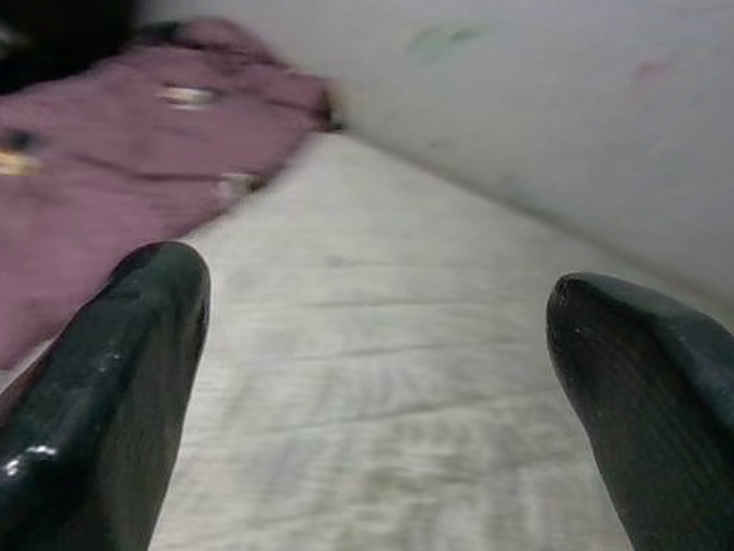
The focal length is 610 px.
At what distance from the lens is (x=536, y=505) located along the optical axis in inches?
26.03

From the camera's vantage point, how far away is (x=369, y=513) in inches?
22.49

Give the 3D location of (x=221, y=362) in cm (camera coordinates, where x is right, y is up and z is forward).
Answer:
(-15.9, -9.4, 65.6)

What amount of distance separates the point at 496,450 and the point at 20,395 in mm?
698

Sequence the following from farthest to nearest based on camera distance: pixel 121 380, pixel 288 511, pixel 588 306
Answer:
pixel 288 511 > pixel 588 306 > pixel 121 380

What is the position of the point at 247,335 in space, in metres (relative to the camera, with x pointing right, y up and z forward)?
(-0.140, -0.070, 0.708)

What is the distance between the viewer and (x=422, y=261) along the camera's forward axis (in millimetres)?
1020

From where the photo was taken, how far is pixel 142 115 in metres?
1.008

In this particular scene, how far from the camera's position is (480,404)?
2.514ft

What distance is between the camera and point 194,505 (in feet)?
1.672

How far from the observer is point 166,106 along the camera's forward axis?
1076 millimetres

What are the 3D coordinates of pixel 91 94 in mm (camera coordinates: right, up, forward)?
(-471, 309, 1002)

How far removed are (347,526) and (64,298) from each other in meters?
0.361

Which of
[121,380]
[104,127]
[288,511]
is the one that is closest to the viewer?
[121,380]

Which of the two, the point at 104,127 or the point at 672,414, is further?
the point at 104,127

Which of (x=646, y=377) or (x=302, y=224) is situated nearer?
(x=646, y=377)

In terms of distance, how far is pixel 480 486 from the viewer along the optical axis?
2.138 ft

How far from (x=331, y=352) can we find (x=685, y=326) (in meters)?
0.675

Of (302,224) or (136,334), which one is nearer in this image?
(136,334)

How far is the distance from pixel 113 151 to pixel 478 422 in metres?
0.638

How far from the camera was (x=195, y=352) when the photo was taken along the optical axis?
0.319ft

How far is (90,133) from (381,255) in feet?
1.606

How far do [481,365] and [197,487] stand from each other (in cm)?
43.7
